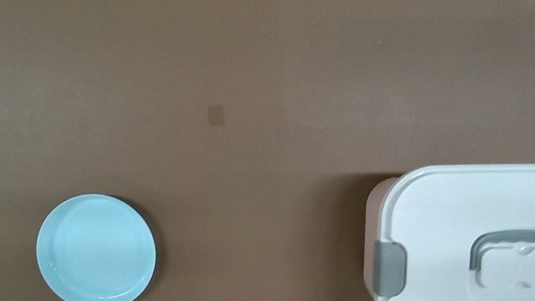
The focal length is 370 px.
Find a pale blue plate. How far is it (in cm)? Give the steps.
Location: (95, 248)
Edge pixels: (37, 252), (155, 252)
Apparent size = 155 - 37 = 118 px
Physical size ≈ 18.4 cm
Distance from the camera = focal length · physical size / apparent size = 370 · 18.4 / 118 = 57.7 cm
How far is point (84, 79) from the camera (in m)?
0.55
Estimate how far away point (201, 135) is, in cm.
55.8
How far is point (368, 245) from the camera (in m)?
0.51
